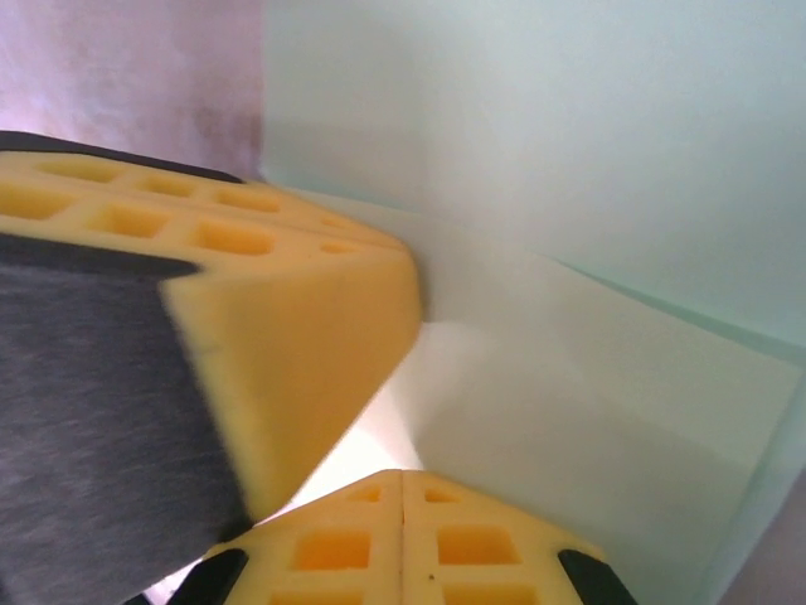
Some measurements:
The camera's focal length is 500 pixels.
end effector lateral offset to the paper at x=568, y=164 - 0.8 in right
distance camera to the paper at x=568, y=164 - 2.4 in
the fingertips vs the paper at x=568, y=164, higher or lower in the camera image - lower
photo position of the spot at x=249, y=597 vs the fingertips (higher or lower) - lower
